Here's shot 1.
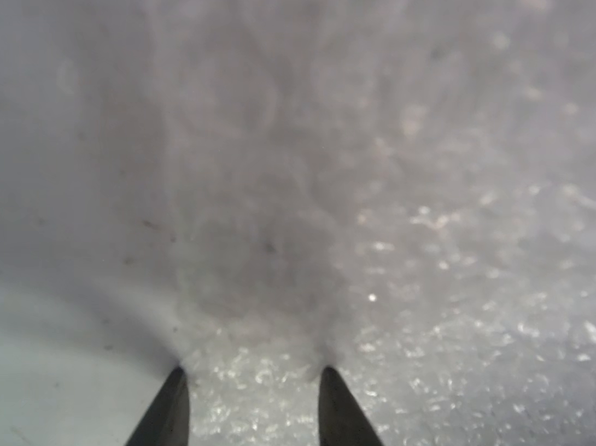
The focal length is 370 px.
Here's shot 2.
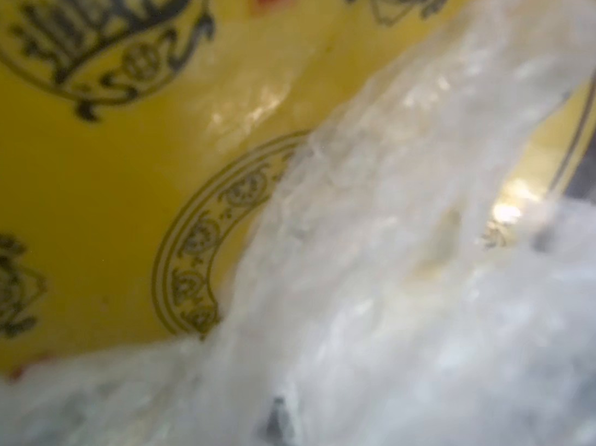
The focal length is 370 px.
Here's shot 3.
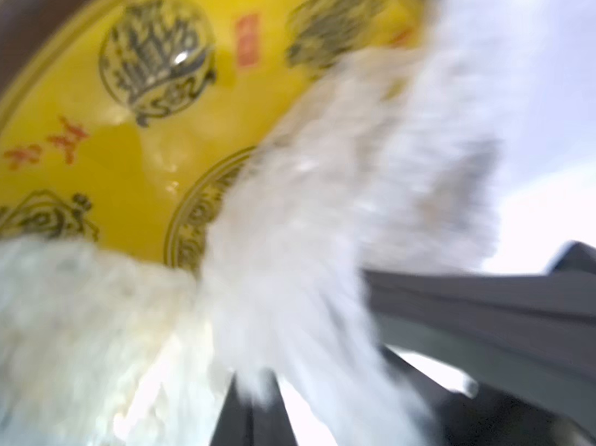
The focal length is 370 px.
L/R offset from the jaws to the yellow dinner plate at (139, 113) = Left 3 centimetres
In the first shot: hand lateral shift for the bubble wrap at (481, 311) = Right 5 centimetres
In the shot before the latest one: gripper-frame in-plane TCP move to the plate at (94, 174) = Left 3 centimetres, then up 6 centimetres
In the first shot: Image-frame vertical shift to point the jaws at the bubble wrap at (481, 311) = Up
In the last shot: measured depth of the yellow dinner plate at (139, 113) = 8 centimetres
